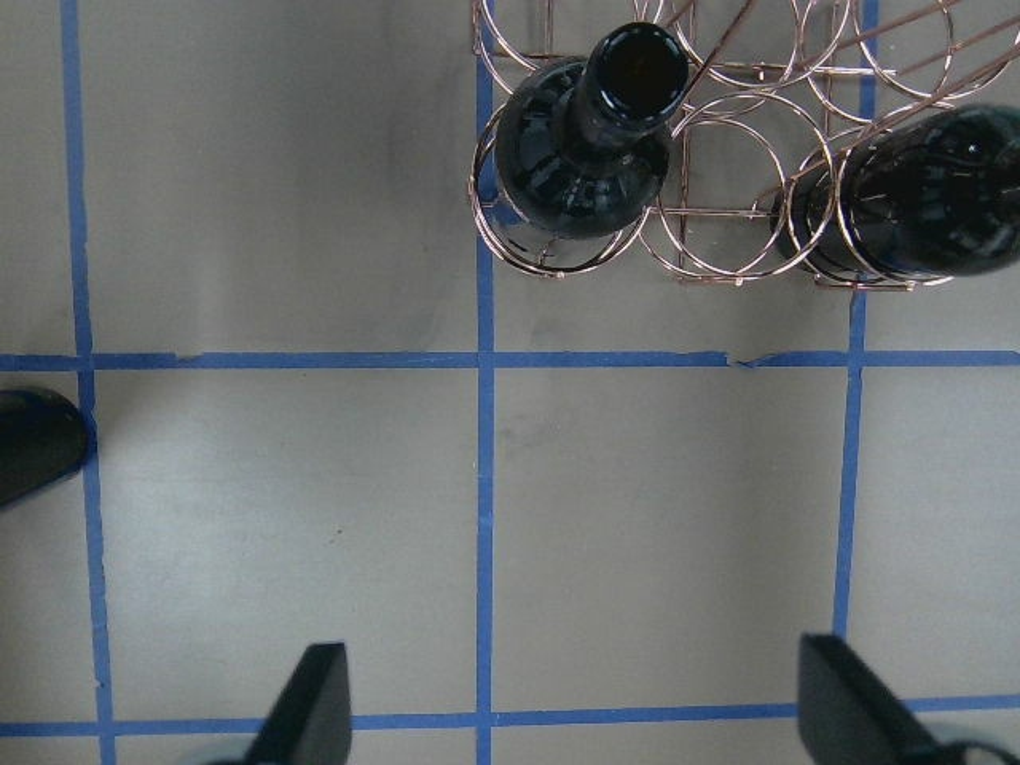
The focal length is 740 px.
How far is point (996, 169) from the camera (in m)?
0.28
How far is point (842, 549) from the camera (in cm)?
48.8
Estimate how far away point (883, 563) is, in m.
0.49
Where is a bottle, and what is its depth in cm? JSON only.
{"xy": [582, 136], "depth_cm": 24.9}
